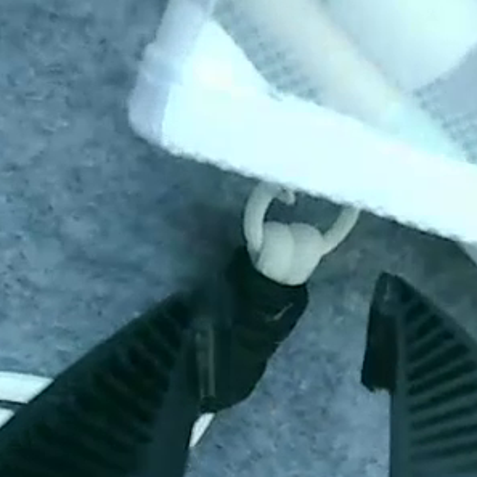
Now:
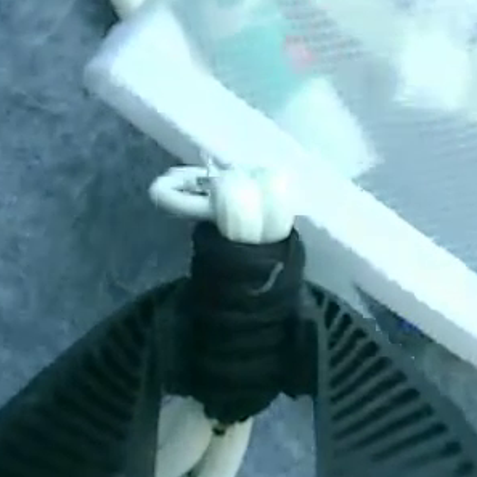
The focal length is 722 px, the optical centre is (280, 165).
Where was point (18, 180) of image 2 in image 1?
[61, 103]
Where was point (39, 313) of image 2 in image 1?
[121, 240]
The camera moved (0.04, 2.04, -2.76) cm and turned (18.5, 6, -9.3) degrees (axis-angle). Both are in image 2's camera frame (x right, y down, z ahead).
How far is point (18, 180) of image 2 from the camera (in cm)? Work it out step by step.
Same point in image 1: (61, 103)
Lens distortion: small
Without the rotation = (61, 103) rotated by (-18.5, -6, 9.3) degrees = (-35, 297)
Parallax in y = 297 - 180 = 117 px
Pixels from centre = 297 - 165 = 132 px
Depth = (focal length * move down - pixels from centre * move ahead) / parallax = (722 * 2.04 - 132 * (-2.76)) / 117 = (1472.88 - (-364.32)) / 117 = 1837.2 / 117 = 15.7 cm
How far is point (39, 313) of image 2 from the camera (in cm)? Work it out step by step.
Same point in image 1: (121, 240)
Lens distortion: small
Without the rotation = (121, 240) rotated by (-18.5, -6, 9.3) degrees = (-10, 461)
Parallax in y = 461 - 313 = 148 px
Pixels from centre = 461 - 165 = 296 px
Depth = (focal length * move down - pixels from centre * move ahead) / parallax = (722 * 2.04 - 296 * (-2.76)) / 148 = (1472.88 - (-816.96)) / 148 = 2289.84 / 148 = 15.5 cm
